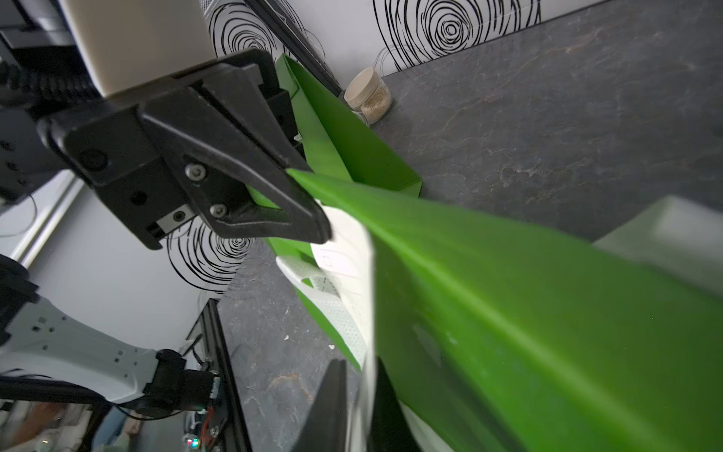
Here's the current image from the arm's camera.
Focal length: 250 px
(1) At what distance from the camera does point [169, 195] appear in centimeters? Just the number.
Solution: 12.2
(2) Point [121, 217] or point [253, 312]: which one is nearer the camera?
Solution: point [121, 217]
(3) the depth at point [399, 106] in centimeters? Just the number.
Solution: 51.5
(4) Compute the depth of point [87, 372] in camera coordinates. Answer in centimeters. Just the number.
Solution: 34.8
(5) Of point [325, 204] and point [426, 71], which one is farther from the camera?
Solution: point [426, 71]
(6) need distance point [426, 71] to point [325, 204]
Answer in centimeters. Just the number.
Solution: 52.1
